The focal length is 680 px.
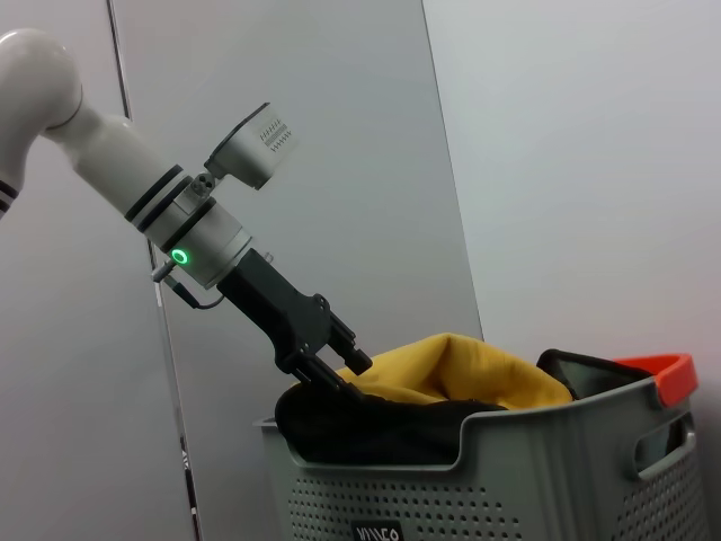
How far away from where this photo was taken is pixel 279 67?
0.833 meters

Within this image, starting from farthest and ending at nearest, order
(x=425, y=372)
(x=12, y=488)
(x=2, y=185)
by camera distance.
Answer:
(x=12, y=488) > (x=425, y=372) > (x=2, y=185)

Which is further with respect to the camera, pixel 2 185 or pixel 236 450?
pixel 236 450

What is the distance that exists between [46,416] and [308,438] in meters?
0.301

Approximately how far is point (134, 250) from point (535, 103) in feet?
1.554

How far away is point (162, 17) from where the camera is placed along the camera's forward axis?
2.608ft

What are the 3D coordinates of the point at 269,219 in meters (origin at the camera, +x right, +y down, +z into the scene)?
(-0.117, -0.064, 0.813)

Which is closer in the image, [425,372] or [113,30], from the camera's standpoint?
[425,372]

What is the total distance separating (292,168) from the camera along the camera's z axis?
2.713 feet

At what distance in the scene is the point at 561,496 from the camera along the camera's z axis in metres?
0.450

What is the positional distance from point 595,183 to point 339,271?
1.021 feet

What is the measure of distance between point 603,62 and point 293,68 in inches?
14.28

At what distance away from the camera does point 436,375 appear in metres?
0.604

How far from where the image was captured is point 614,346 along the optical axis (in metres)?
0.719

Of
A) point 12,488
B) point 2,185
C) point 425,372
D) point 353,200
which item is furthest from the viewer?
point 353,200

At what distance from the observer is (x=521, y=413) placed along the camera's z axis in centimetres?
45.6

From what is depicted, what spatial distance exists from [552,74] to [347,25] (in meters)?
0.277

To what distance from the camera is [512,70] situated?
78.5 centimetres

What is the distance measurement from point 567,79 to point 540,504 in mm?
455

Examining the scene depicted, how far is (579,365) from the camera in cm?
65.3

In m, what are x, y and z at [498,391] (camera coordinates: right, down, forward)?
(0.116, 0.106, 0.609)

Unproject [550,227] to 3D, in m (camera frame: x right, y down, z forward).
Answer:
(0.205, -0.051, 0.770)

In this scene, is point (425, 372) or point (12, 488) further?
point (12, 488)
